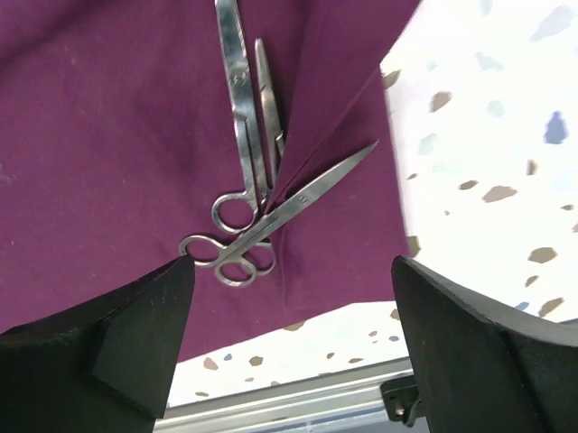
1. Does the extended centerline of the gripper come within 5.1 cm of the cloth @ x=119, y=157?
no
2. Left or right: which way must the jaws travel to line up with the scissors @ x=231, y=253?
left
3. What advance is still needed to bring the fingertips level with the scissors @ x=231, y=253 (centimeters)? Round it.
5 cm
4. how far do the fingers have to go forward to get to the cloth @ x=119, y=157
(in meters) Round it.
0.06 m
